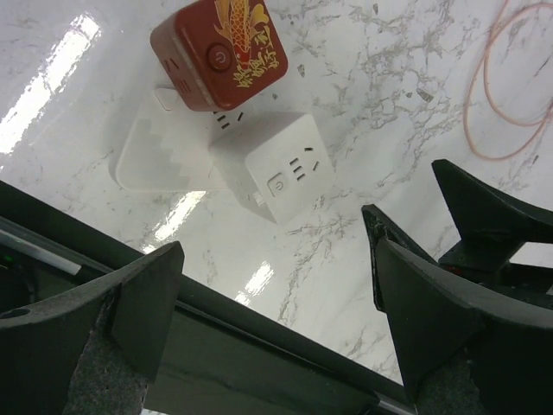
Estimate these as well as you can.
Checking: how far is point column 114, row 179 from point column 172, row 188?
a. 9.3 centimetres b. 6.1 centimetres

b. 6.1 centimetres

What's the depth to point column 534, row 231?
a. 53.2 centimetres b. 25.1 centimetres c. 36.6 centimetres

b. 25.1 centimetres

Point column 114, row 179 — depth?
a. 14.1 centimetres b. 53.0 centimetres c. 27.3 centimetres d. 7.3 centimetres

c. 27.3 centimetres

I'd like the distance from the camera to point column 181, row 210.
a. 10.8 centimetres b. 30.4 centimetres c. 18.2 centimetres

b. 30.4 centimetres

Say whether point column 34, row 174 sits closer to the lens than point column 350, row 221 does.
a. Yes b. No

a. Yes

